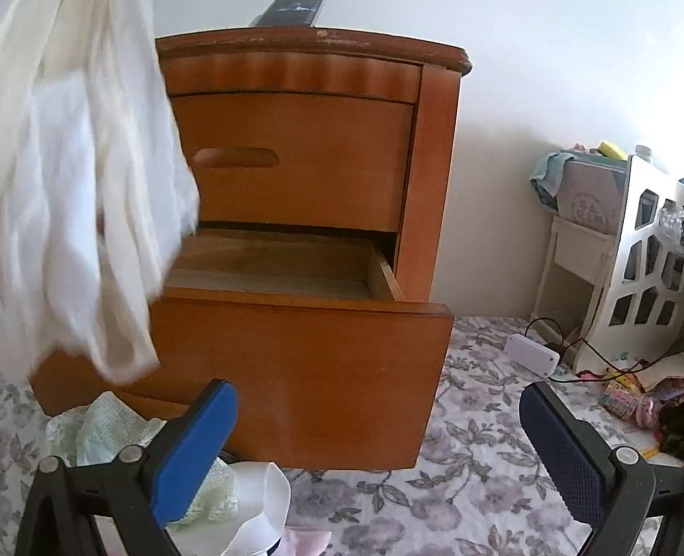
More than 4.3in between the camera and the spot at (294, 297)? Yes
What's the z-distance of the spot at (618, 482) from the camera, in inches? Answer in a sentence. From the lens, the spot at (618, 482) is about 1.8in away.
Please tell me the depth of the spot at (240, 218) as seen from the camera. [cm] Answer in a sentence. The spot at (240, 218) sits 37.1cm from the camera.
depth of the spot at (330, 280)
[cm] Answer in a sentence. The spot at (330, 280) appears at a camera distance of 50.2cm.
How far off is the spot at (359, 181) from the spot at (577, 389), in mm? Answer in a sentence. The distance separating the spot at (577, 389) and the spot at (359, 181) is roughly 553mm.
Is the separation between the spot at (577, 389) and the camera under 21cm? No
